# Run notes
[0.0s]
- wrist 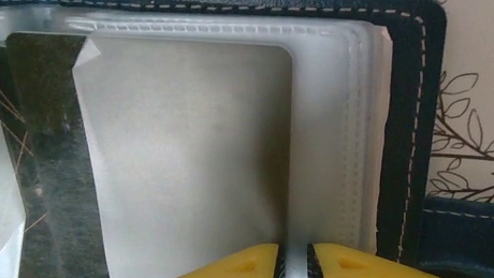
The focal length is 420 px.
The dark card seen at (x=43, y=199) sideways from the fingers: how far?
0.057 metres to the left
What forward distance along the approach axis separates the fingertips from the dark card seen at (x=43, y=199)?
Approx. 0.006 metres
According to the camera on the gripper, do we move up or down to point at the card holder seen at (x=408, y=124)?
Up
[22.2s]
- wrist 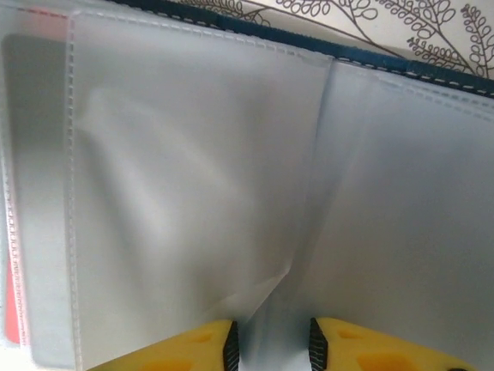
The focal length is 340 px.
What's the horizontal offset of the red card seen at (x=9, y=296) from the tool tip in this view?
0.085 metres to the left
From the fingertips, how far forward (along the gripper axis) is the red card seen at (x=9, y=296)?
Approx. 0.015 metres
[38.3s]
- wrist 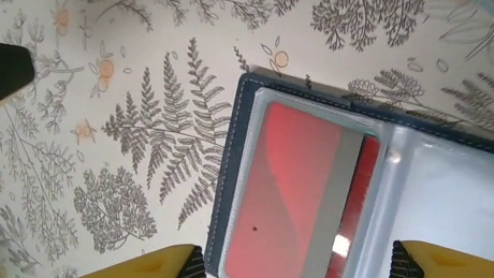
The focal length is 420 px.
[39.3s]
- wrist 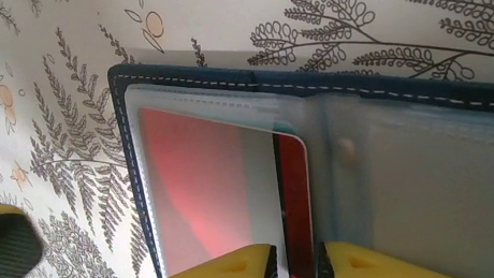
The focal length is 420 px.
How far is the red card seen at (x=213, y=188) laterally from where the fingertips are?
0.022 metres to the left
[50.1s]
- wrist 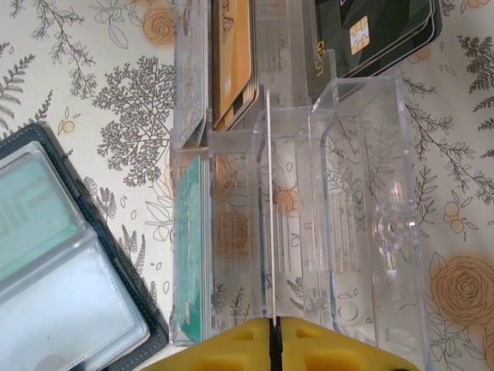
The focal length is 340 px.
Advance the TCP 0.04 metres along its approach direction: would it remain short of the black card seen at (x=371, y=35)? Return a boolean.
True
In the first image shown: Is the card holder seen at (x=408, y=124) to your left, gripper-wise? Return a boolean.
False
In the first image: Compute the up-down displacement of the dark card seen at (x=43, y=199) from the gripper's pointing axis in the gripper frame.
0.013 metres up
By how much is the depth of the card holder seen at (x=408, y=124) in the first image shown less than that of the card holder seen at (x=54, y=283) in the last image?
0.107 metres
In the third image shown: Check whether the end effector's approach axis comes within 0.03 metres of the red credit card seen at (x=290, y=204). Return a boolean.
False
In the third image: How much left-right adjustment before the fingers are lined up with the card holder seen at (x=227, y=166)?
0.032 metres to the left
